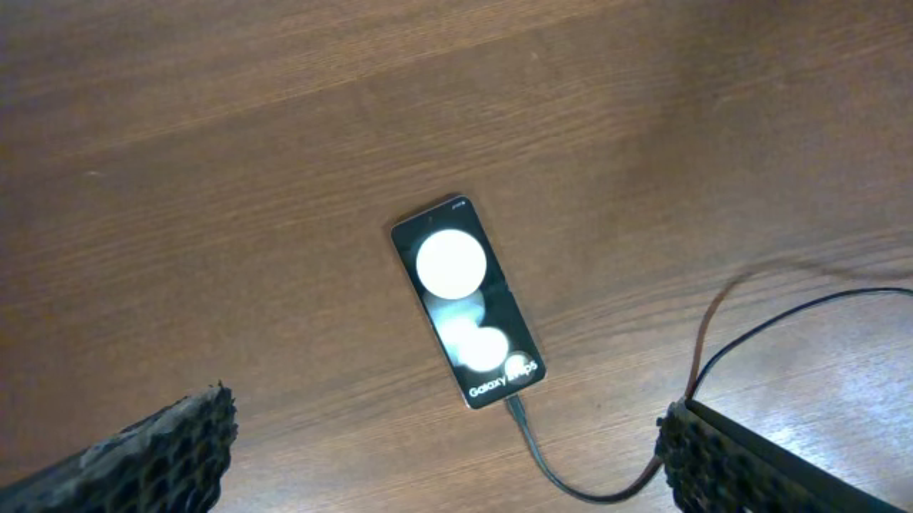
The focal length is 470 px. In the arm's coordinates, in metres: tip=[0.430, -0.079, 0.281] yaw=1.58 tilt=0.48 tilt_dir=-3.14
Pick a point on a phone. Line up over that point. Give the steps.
Phone: at (468, 301)
Spot straight below the gripper: (455, 308)
Gap right in the image ≈ 0.011 m
Gap up in the image ≈ 0.006 m
Image right, in the arm's axes = (cos(yaw), sin(yaw)) = (cos(1.58), sin(1.58)) = (-0.009, 1.000)
Image up, in the arm's axes = (-sin(yaw), cos(yaw)) = (-1.000, -0.009)
Move = gap right × image right + gap up × image up = 0.011 × (-0.009, 1.000) + 0.006 × (-1.000, -0.009) = (-0.006, 0.011) m
New position = tip + move = (0.430, -0.079) + (-0.006, 0.011) = (0.424, -0.068) m
Distance to move = √((-0.006)² + 0.011²) = 0.013 m
Lined up to begin with (within 0.02 m)? 0.013 < 0.02, so yes
